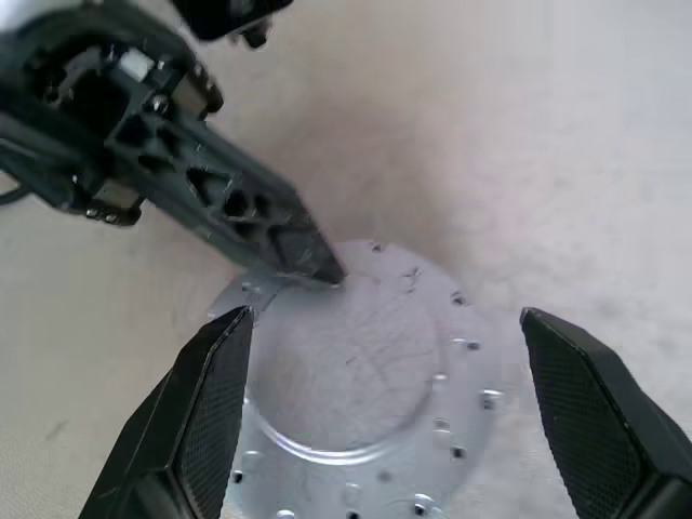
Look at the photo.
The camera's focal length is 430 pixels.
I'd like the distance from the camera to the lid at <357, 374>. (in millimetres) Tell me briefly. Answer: Roughly 112 mm.
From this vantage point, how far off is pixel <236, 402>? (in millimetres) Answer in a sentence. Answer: It's 86 mm away.
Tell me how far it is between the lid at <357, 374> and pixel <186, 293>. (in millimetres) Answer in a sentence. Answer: I'd say 98 mm.
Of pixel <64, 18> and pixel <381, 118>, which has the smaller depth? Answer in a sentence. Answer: That would be pixel <64, 18>.
